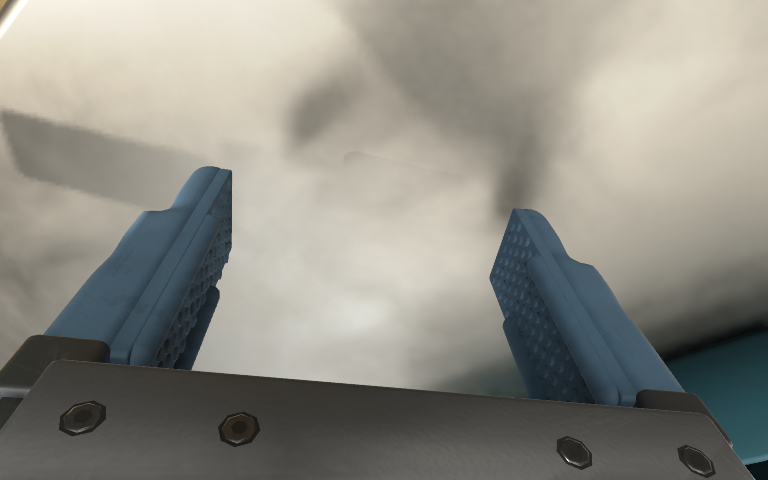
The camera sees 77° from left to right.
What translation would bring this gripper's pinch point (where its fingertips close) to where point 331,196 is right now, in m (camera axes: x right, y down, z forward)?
(-0.016, -0.012, 0.028)

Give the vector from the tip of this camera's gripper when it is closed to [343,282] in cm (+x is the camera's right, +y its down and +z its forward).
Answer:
(-1.3, 2.2, 5.0)

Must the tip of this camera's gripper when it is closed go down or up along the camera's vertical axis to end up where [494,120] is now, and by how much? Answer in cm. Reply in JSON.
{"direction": "up", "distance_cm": 3.5}

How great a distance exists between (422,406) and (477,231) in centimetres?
12.0

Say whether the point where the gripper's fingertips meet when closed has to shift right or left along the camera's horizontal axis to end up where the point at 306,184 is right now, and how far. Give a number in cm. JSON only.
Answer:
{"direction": "left", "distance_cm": 2.5}

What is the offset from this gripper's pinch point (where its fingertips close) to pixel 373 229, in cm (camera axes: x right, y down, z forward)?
(0.0, 0.0, 3.3)

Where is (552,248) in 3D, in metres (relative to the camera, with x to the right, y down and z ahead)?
(0.046, 0.002, 0.132)

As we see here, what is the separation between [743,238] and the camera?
0.164 metres

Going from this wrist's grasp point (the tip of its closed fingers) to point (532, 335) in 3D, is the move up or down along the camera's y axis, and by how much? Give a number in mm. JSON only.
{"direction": "down", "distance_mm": 29}

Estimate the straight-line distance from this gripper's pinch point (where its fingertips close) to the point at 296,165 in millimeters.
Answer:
43

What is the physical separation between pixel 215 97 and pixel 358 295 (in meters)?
0.096

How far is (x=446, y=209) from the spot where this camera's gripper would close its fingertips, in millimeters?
36

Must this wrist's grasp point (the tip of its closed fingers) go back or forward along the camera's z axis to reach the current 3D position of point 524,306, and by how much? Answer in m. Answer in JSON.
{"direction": "back", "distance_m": 0.020}

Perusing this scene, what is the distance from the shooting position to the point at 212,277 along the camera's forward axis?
129 mm

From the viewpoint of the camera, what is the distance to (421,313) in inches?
8.10

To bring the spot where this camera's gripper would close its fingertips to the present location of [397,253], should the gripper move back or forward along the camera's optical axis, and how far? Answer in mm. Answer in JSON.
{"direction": "forward", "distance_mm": 37}

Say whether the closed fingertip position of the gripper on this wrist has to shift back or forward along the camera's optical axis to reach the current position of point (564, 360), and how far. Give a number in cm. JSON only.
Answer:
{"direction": "back", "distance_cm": 4.4}

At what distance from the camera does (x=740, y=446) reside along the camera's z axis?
0.155 meters

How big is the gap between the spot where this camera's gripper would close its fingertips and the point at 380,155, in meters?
0.030

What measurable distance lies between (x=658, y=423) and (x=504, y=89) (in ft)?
0.357
